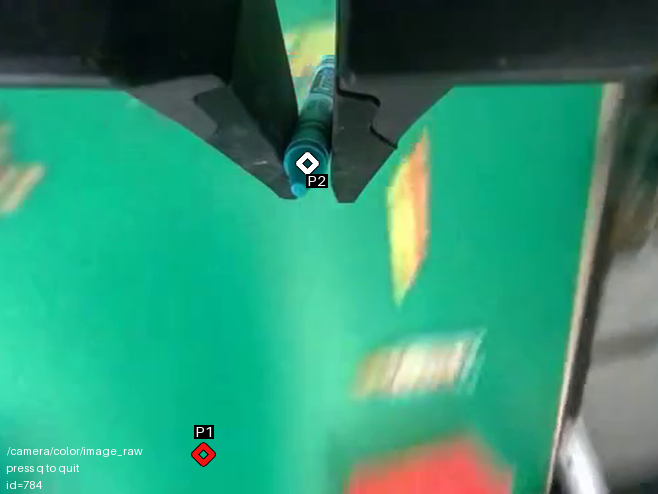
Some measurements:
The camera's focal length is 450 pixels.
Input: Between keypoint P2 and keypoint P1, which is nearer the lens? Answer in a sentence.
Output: The nearer one is keypoint P2.
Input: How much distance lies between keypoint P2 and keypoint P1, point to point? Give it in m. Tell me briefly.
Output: roughly 0.362 metres
